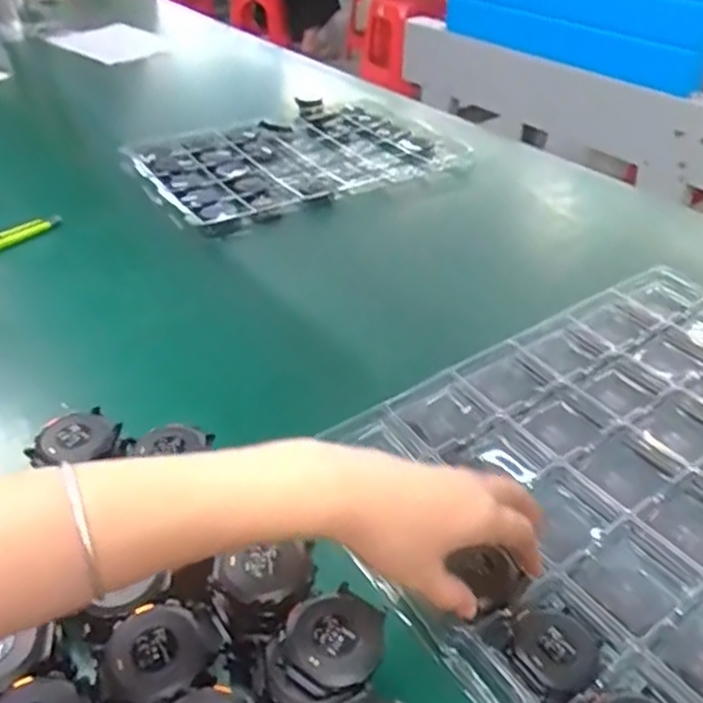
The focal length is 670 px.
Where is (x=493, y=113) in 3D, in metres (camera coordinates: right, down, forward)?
(0.523, -0.875, 2.454)

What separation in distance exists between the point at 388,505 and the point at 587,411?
294mm

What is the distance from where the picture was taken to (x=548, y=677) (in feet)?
1.188

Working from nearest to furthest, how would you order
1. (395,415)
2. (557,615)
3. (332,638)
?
1. (332,638)
2. (557,615)
3. (395,415)

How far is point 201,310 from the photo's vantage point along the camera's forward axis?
90.0cm

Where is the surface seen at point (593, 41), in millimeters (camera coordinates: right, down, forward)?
(591, -756, 1624)

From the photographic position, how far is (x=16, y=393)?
0.913 metres

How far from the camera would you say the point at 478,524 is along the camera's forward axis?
13.39 inches

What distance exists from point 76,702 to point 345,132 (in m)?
0.905

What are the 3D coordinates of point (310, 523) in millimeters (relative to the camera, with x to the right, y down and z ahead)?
(-19, 77, 298)

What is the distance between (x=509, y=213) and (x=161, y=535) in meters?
0.880

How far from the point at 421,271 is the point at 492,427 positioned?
1.813 feet

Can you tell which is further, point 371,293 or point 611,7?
point 611,7

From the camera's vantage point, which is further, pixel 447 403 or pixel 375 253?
pixel 375 253

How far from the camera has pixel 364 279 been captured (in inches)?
39.39

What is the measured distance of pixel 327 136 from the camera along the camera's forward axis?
1029mm

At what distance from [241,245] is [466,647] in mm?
591

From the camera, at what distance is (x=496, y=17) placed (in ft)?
5.657

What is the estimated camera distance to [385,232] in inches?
38.01

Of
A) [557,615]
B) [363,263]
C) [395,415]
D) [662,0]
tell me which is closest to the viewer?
[557,615]

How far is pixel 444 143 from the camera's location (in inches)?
38.77

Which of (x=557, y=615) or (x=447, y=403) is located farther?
(x=447, y=403)

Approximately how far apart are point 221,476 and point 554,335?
1.355ft
